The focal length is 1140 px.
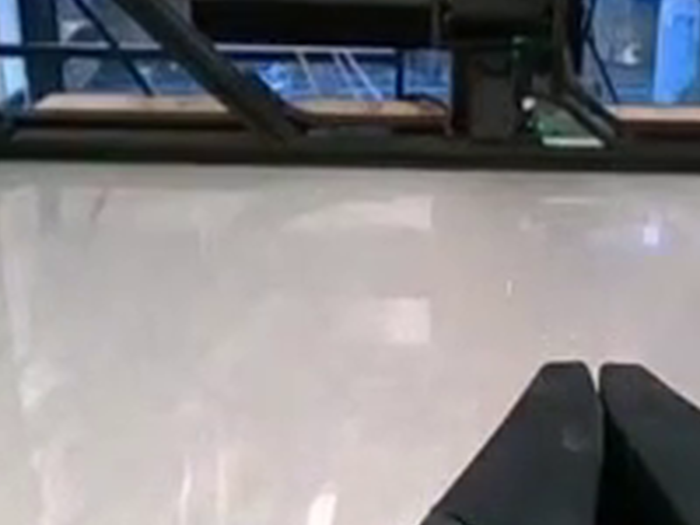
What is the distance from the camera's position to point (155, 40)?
0.76 metres

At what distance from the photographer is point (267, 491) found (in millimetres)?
423

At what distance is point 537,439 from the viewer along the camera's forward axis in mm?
86

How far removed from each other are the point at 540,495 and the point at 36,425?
42.2cm

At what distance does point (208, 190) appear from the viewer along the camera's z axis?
737mm

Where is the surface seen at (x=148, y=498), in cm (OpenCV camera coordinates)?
(-7.0, 8.4, 42.2)

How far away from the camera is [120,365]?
1.702 ft

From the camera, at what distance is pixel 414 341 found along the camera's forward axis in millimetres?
532

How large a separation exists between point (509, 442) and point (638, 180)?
688mm

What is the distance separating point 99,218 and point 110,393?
218 mm

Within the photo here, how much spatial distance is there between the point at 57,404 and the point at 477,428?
0.17m

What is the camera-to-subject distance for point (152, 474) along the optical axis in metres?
0.44

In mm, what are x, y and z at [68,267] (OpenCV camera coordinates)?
(-146, 2, 624)

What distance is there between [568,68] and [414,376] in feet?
1.18

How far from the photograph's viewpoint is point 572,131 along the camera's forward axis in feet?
2.56

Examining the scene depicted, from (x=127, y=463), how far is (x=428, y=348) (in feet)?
0.49

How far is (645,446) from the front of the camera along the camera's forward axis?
8.4cm

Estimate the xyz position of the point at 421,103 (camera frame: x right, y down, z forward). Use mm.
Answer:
(57, -122, 866)
